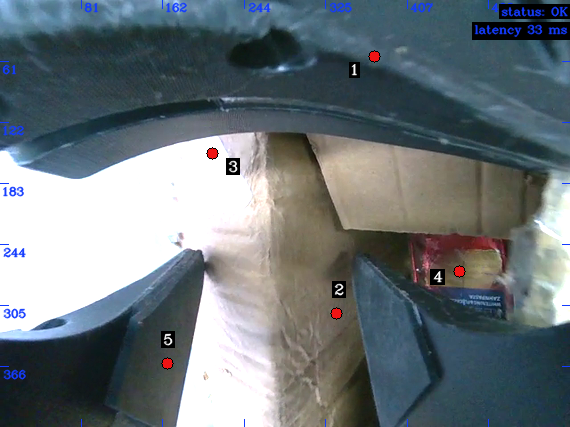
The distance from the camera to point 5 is 0.102 m.
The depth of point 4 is 0.209 m.
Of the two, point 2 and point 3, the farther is point 2.
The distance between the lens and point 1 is 0.045 m.
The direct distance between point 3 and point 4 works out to 0.163 m.
